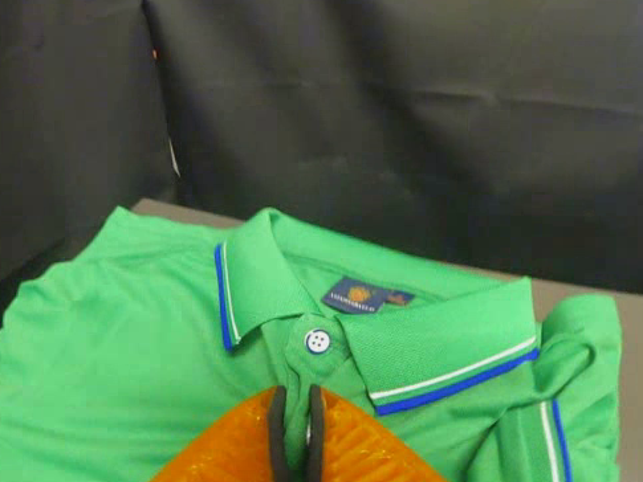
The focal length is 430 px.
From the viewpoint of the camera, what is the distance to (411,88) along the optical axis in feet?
2.07

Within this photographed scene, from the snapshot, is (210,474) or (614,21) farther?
(614,21)

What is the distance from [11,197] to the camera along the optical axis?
0.53 meters

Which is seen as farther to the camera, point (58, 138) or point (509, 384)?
point (58, 138)

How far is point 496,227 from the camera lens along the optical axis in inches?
29.80

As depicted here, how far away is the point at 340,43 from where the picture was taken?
0.59m

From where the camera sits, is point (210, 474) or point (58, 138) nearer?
point (210, 474)

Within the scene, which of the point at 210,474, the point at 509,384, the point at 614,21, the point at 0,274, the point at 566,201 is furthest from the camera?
the point at 566,201

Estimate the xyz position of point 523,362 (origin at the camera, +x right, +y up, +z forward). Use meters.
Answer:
(0.082, -0.058, 0.154)

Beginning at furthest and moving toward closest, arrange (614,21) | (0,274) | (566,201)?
(566,201)
(0,274)
(614,21)

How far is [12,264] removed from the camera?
572 millimetres

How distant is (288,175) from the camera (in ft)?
2.48

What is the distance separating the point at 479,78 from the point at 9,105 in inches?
28.42

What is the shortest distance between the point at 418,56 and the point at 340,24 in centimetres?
13.4

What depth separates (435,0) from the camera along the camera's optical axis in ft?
1.72

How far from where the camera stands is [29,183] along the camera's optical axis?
0.55 metres

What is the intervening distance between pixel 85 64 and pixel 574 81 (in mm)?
770

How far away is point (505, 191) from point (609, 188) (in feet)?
0.66

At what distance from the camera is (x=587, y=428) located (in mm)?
126

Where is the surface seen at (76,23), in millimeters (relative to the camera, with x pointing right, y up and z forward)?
(-370, 370, 480)

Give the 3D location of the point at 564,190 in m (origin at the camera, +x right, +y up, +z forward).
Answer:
(0.431, 0.096, 0.664)

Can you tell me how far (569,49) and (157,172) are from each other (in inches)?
29.11

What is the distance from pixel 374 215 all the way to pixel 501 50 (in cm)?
42.0
